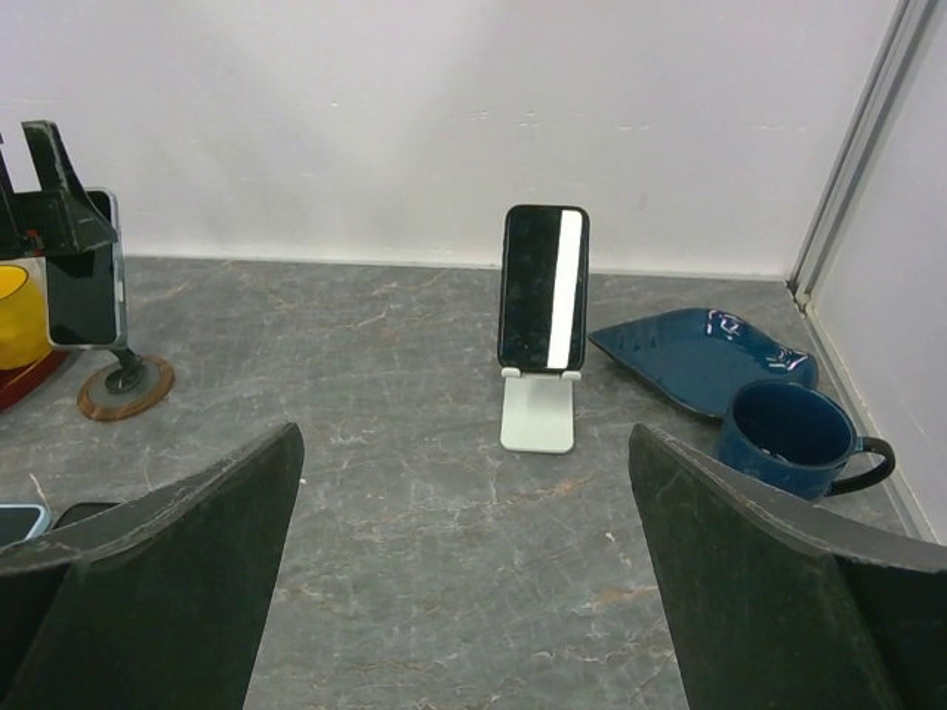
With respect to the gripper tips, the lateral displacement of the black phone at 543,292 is 6.7 centimeters right.
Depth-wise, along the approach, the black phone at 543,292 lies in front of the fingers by 28.8 centimeters.
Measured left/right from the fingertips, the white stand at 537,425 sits 6.6 centimeters right.
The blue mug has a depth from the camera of 47.7 centimeters.
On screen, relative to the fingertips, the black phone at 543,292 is higher.
